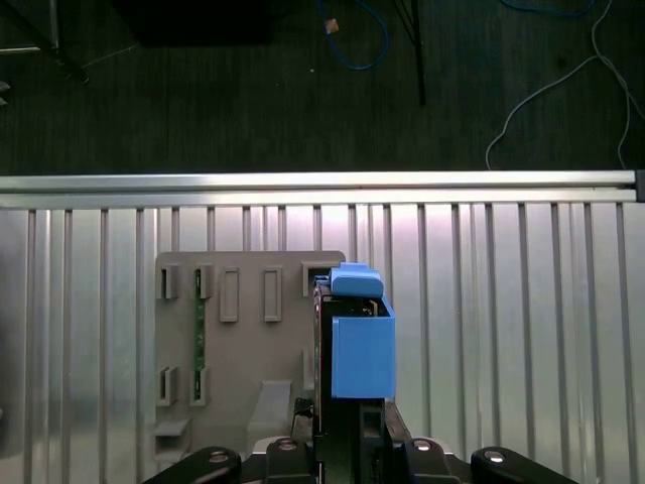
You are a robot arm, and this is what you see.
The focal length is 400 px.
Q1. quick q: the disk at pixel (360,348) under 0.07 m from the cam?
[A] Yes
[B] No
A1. [B]

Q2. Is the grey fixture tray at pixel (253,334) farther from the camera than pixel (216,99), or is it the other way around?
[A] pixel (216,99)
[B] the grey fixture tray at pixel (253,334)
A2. [A]

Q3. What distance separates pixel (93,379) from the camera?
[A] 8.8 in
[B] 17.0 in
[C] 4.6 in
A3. [B]

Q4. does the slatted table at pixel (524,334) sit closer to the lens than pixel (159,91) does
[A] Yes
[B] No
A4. [A]

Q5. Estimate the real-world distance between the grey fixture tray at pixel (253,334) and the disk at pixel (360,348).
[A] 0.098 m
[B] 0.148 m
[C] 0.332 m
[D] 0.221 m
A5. [C]

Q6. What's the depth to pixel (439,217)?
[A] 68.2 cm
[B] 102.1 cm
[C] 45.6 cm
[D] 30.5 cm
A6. [C]

